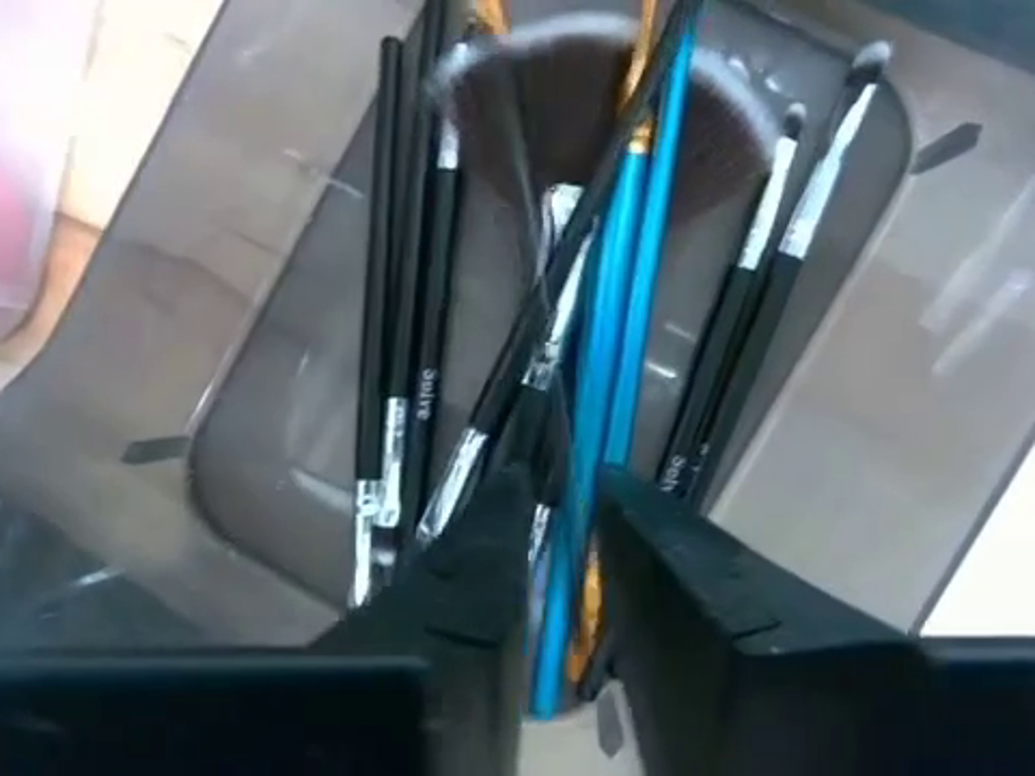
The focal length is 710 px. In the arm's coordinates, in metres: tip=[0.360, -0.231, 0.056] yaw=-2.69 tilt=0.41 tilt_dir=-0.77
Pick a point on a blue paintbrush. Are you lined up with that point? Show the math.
Blue paintbrush: pixel (600, 341)
Going straight down, the gripper lands at: (588, 471)
Offset right in the image ≈ 0.003 m
Offset up in the image ≈ 0.030 m
Image right, in the arm's axes = (cos(yaw), sin(yaw)) = (cos(-2.69), sin(-2.69)) = (-0.900, -0.436)
Image up, in the arm's axes = (-sin(yaw), cos(yaw)) = (0.436, -0.900)
Move = offset right × image right + offset up × image up = 0.003 × (-0.900, -0.436) + 0.030 × (0.436, -0.900) = (0.010, -0.028) m
New position = tip + move = (0.360, -0.231) + (0.010, -0.028) = (0.370, -0.259) m
Length of the move = √(0.010² + (-0.028)²) = 0.030 m
Lined up (within 0.02 m)? 0.030 ≥ 0.02, so no
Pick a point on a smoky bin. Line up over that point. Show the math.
Smoky bin: pixel (145, 343)
Going straight down, the gripper lands at: (588, 471)
Offset right in the image ≈ -0.114 m
Offset up in the image ≈ 0.031 m
Image right, in the arm's axes = (cos(yaw), sin(yaw)) = (cos(-2.69), sin(-2.69)) = (-0.900, -0.436)
Image up, in the arm's axes = (-sin(yaw), cos(yaw)) = (0.436, -0.900)
Move = offset right × image right + offset up × image up = -0.114 × (-0.900, -0.436) + 0.031 × (0.436, -0.900) = (0.116, 0.022) m
New position = tip + move = (0.360, -0.231) + (0.116, 0.022) = (0.476, -0.209) m
Length of the move = √(0.116² + 0.022²) = 0.118 m
Lined up already (within 0.02 m)? 0.118 ≥ 0.02, so no
